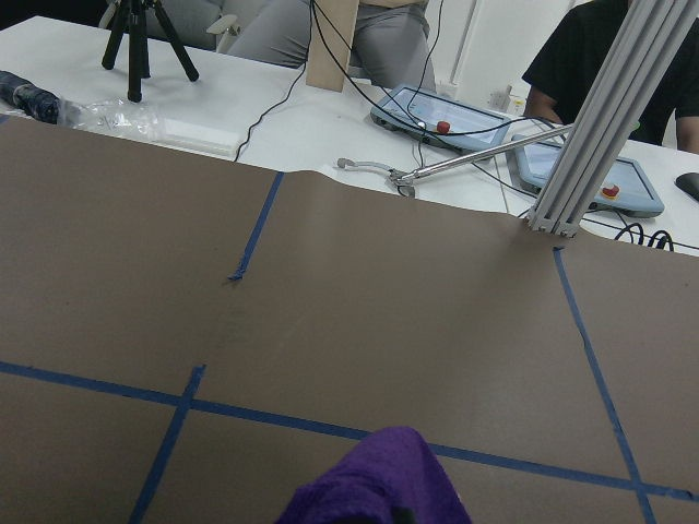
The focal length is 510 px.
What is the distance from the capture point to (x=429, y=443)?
44.3cm

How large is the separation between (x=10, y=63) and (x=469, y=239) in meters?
1.030

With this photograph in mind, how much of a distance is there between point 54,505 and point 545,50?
162.7 cm

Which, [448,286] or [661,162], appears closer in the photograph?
[448,286]

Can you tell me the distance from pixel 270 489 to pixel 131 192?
422mm

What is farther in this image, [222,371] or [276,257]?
[276,257]

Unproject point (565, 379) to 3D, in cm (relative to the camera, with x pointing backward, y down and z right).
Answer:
(-52.6, 11.9, 22.3)

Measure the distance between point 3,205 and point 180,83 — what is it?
65.3 centimetres

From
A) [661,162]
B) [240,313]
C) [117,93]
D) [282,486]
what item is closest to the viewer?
[282,486]

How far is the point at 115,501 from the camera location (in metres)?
0.363

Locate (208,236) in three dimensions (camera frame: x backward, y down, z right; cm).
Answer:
(-60.1, -3.4, -16.8)

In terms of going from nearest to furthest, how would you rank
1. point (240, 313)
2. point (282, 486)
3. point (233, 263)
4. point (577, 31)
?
1. point (282, 486)
2. point (240, 313)
3. point (233, 263)
4. point (577, 31)

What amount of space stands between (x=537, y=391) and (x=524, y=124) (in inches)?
36.23

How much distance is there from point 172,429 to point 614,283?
0.568m

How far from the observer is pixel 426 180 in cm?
99.9

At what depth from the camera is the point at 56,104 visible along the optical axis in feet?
2.916

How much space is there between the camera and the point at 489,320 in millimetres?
574

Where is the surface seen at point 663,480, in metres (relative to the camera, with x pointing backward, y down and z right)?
(-0.453, 0.194, 0.281)

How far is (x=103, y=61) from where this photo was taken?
110.7 centimetres

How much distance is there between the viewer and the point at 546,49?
151.6 centimetres

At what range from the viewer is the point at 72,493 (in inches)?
14.27

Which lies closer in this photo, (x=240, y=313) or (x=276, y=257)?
(x=240, y=313)

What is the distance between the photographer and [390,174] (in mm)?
978
